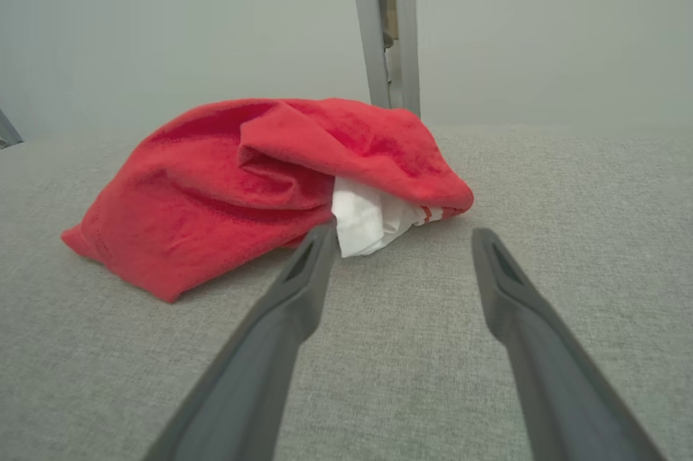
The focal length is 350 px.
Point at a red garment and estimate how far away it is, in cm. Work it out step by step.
Location: (219, 190)
Endpoints: (231, 101), (276, 246)
Apparent span = sqrt((276 - 231)^2 + (246 - 101)^2) = 152 px
Physical span ≈ 8.3 cm
Depth = focal length * physical span / apparent span = 350 * 8.3 / 152 = 19.1 cm
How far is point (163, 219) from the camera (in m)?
0.194
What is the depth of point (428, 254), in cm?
21.2
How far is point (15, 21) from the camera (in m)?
0.694
